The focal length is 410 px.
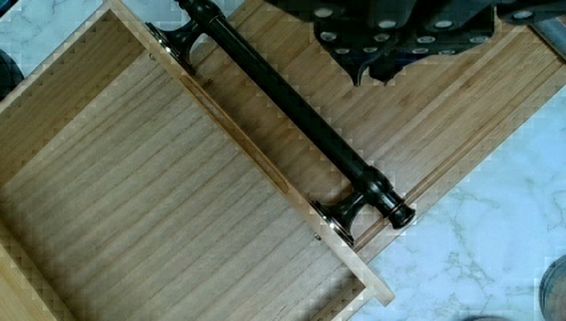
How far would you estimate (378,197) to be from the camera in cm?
35.1

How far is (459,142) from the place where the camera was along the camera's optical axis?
411mm

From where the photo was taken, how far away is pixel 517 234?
399 mm

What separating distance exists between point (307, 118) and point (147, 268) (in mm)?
228

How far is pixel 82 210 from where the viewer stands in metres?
0.439

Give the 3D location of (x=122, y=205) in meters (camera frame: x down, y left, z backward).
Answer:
(0.052, 0.176, -0.435)

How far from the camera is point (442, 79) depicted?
1.375 feet

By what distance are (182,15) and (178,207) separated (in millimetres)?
216

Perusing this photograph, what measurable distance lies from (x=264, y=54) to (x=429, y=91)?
17.6cm

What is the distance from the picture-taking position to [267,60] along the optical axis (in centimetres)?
44.3

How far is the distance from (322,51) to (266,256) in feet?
0.724

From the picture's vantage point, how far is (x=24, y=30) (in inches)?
19.19

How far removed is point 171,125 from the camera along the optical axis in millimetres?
439

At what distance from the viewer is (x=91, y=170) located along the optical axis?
44.3cm

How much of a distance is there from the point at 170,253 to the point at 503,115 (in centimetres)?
36.3

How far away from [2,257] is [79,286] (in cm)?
8.3

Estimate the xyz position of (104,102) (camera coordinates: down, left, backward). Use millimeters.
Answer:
(-59, 202, -453)

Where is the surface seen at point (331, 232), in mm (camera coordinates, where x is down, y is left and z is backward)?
(60, -34, -325)
